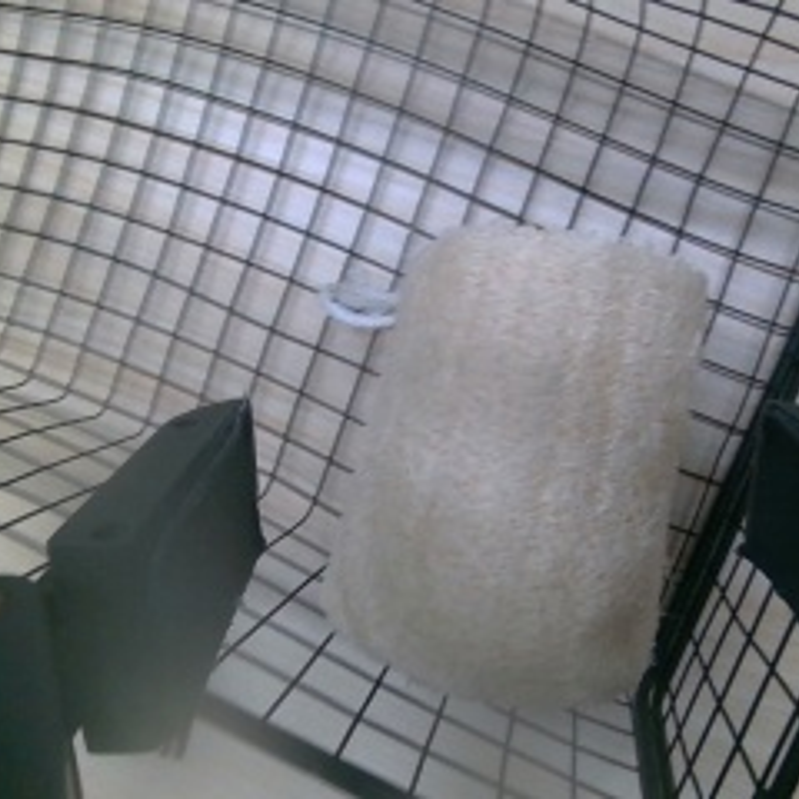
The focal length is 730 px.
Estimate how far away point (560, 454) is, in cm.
11.8
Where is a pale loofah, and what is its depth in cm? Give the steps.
Location: (494, 574)
Edges: (475, 696), (552, 233)
Apparent size = sqrt((552 - 475)**2 + (696 - 233)**2) = 469 px
True size ~ 7.8 cm
Distance = focal length * true size / apparent size = 730 * 7.8 / 469 = 12.1 cm
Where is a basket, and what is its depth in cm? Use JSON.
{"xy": [64, 191], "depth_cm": 20.5}
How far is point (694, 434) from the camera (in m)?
0.170
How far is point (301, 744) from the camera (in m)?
0.110
